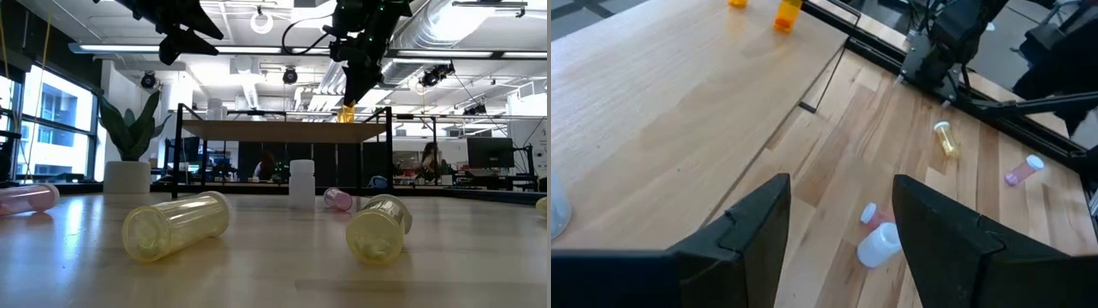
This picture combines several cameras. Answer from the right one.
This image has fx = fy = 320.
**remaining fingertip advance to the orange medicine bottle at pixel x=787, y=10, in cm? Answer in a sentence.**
To be level with the orange medicine bottle at pixel x=787, y=10, the gripper must still advance 28.5 centimeters.

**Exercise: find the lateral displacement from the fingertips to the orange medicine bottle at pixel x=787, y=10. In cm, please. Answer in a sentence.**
The arm's lateral step to align the jaws with the orange medicine bottle at pixel x=787, y=10 is 4.6 centimeters to the left.

